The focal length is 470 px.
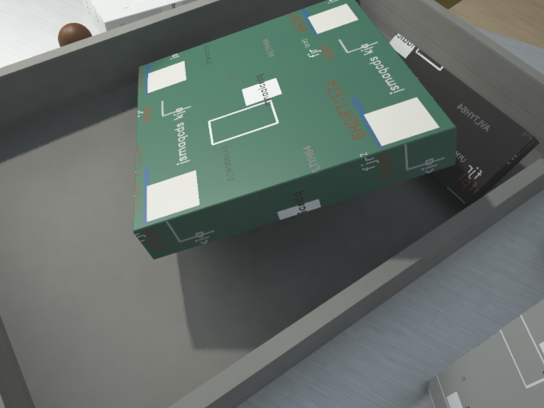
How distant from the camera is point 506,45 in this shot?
66.8cm

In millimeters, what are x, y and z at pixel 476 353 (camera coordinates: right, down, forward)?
(136, 100, 319)

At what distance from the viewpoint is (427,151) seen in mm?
357

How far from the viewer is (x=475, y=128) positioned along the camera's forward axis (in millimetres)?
470

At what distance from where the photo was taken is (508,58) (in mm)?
532

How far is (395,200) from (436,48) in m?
0.23

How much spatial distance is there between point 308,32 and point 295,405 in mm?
360

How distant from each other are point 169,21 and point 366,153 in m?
0.32

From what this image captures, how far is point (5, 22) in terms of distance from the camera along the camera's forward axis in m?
0.63

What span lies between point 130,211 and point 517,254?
39.2cm

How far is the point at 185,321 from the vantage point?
1.351 feet

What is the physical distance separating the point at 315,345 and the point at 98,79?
1.271 ft

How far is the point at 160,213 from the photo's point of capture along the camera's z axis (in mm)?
363

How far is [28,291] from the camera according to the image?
16.37 inches

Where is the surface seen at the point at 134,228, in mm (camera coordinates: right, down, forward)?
(-107, 19, 360)

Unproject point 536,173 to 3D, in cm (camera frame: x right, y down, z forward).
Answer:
(24.3, -2.9, 44.0)

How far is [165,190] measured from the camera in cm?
38.0

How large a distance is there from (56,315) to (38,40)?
400mm
